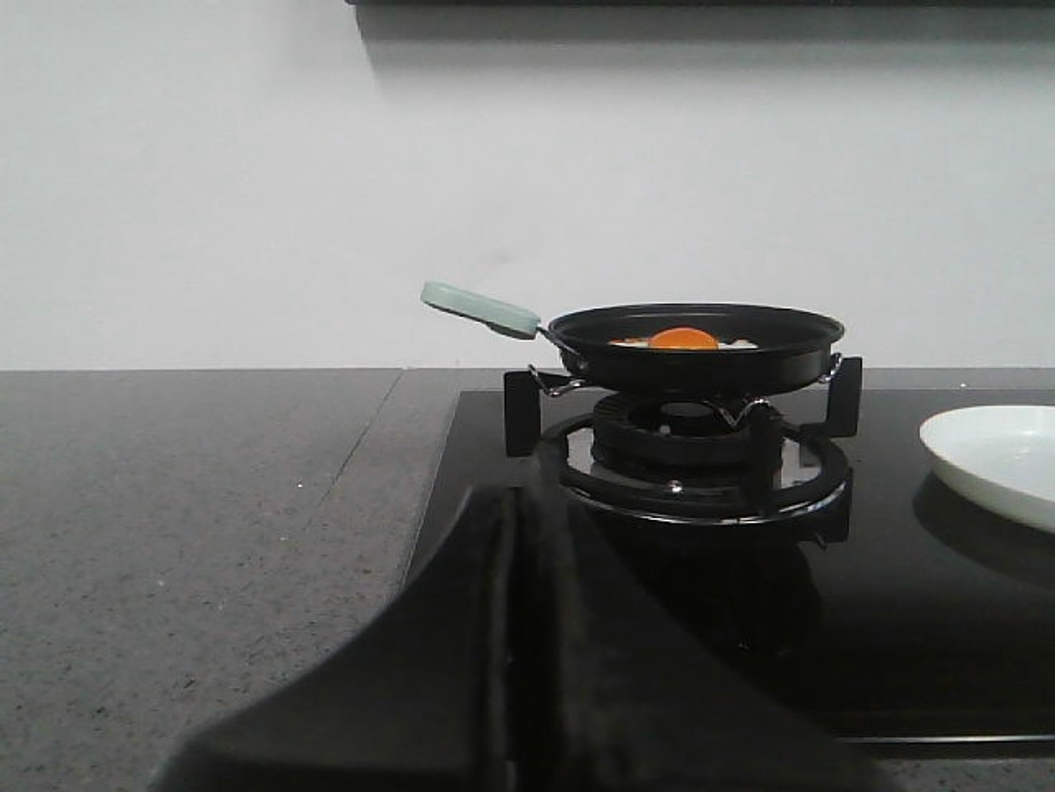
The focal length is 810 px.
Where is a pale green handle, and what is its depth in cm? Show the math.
Pixel: (511, 320)
Endpoints: (423, 293), (538, 329)
Apparent size = sqrt((538 - 423)^2 + (329 - 293)^2) = 121 px
Actual size: about 6.2 cm
Depth = focal length * actual size / apparent size = 810 * 6.2 / 121 = 41.5 cm
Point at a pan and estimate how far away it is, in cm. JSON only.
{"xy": [788, 355], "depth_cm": 39.7}
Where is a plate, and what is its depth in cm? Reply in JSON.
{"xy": [991, 452], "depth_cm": 48.3}
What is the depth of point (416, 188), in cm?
70.8
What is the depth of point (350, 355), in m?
0.748
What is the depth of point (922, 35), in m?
0.681
